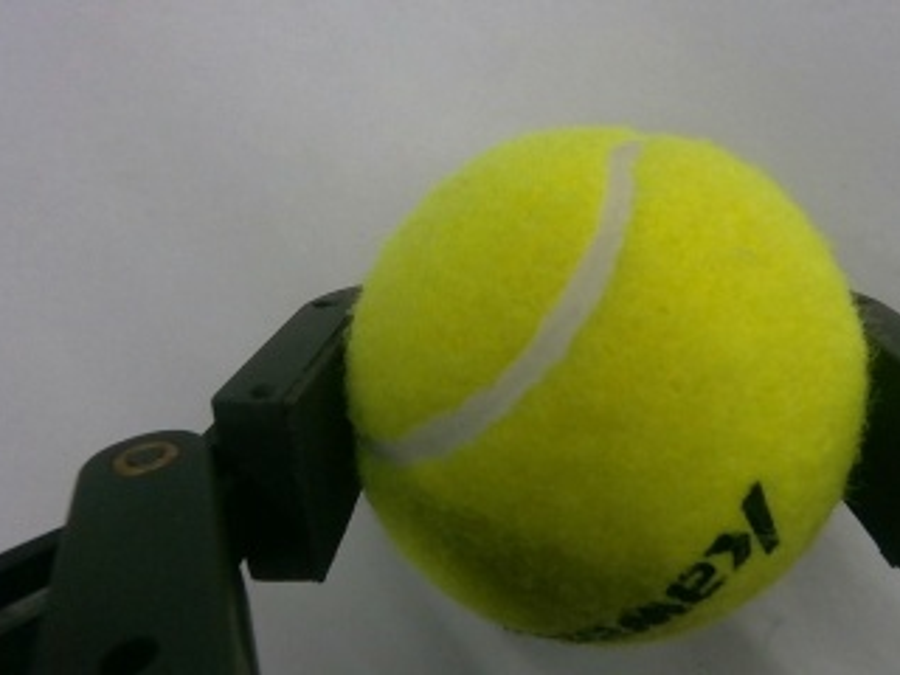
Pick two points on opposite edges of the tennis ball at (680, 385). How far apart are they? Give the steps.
True size ~ 6.5 cm
Opposite edges: (347, 385), (864, 385)
Apparent size = 864 - 347 = 517 px
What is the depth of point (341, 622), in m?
0.120
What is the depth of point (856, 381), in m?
0.074
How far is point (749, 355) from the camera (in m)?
0.065
